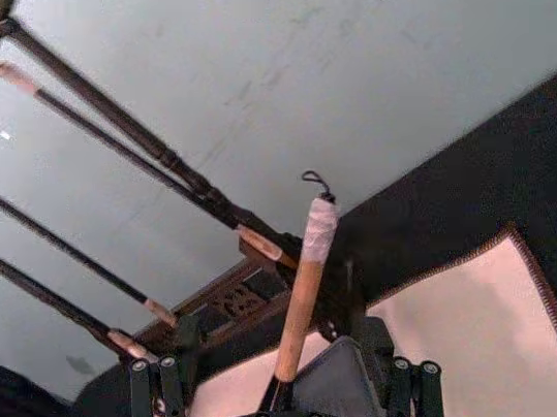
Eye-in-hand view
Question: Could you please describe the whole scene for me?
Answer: A light wooden stick with a pale wrapped end and a small dark loop stands out in the middle, with black gripper parts along the bottom edge. Behind it is a dark carved wooden rack, with other slender sticks to the left. A pale mat with a stitched edge lies on a black surface, and a plain light grey-blue area fills much of the background.

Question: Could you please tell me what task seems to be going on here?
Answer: Handling a brush-like stick near a rack

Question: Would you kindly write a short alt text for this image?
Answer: A gripper's view of a light wooden stick with a pale wrapped end and a dark loop, in front of a dark carved wooden rack.

Question: what is distance between the handle near (298, 292) and point (359, 135)
Answer: 23.9 cm.

